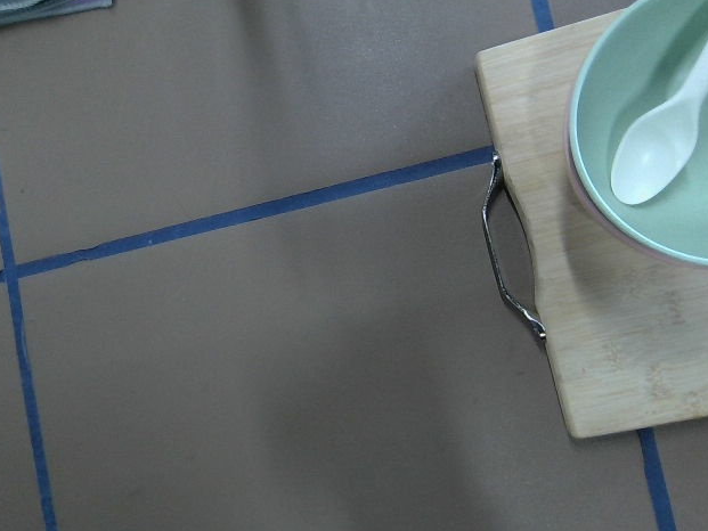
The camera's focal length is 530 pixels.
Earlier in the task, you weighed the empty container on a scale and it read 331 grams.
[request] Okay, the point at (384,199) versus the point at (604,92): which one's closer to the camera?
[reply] the point at (604,92)
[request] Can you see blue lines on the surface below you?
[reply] Yes, there are blue lines running across the surface.
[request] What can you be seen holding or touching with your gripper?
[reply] Nothing that can be seen
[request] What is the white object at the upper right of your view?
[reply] It is a white spoon.
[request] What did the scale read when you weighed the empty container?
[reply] 331 grams
